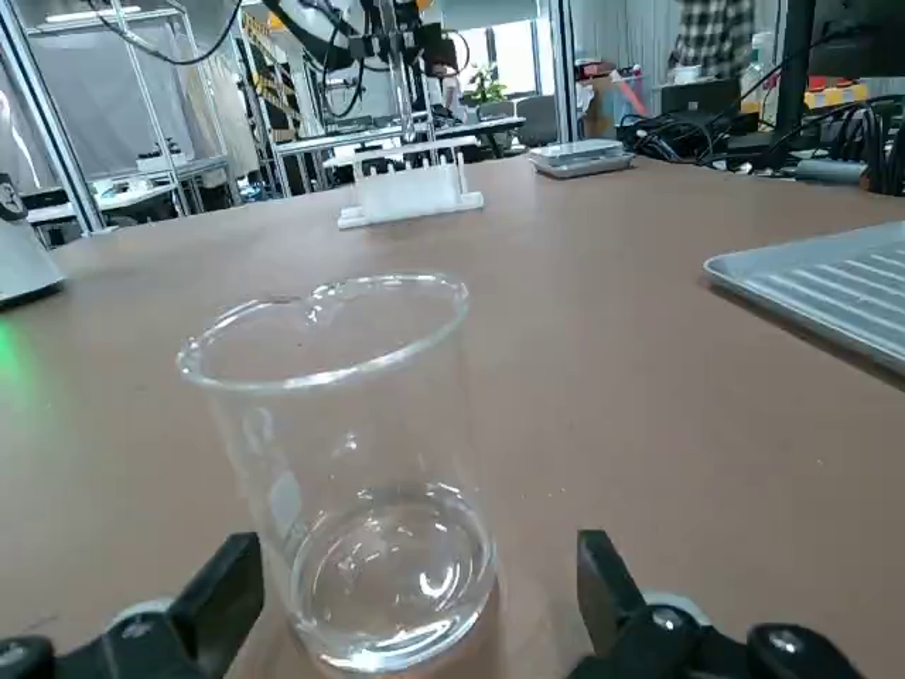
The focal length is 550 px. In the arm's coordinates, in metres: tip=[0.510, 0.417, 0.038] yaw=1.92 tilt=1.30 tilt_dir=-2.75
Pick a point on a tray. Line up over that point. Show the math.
Tray: pixel (837, 286)
Going straight down, the gripper lands at: (441, 615)
Error right in the image: about 0.254 m
Error up in the image: about 0.216 m
Image right, in the arm's axes = (cos(yaw), sin(yaw)) = (cos(1.92), sin(1.92)) = (-0.342, 0.940)
Image up, in the arm's axes = (-sin(yaw), cos(yaw)) = (-0.940, -0.342)
Move = error right * image right + error up * image up = 0.254 * (-0.342, 0.940) + 0.216 * (-0.940, -0.342) = (-0.290, 0.165) m
New position = tip + move = (0.510, 0.417) + (-0.290, 0.165) = (0.220, 0.582) m
Distance to move = sqrt((-0.290)^2 + 0.165^2) = 0.334 m
Already lined up (within 0.02 m)? 0.334 >= 0.02, so no
